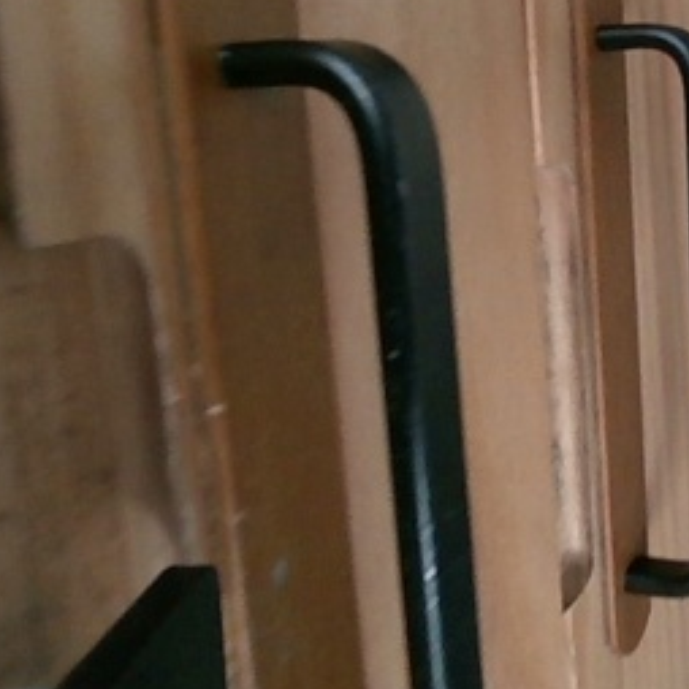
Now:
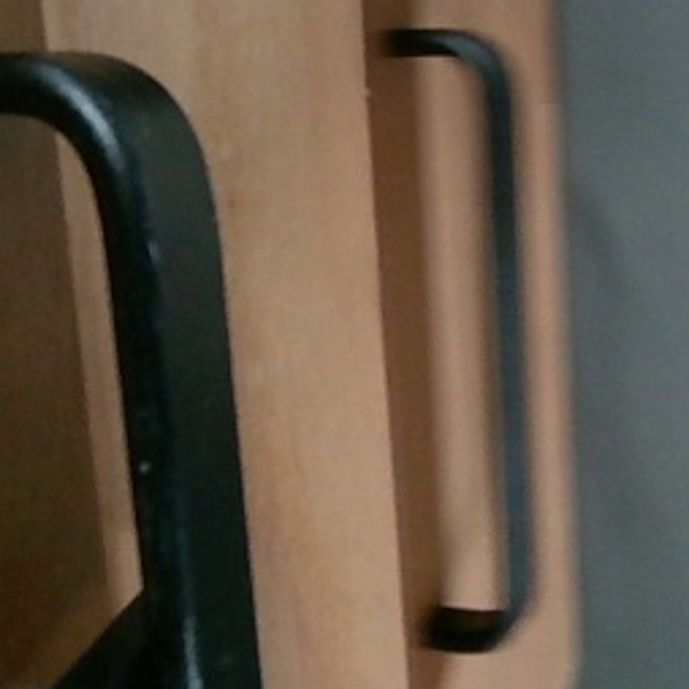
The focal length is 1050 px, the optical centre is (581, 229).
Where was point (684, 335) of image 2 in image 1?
out of view
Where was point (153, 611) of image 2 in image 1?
on the gripper
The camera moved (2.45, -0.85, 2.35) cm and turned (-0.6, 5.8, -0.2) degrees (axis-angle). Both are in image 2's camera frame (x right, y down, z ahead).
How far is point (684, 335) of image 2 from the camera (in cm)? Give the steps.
In image 1: out of view, so can't triangulate
Depth ≈ 39.1 cm
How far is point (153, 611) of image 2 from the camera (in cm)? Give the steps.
In image 1: it moves with the camera, so can't triangulate
Depth ≈ 12.0 cm
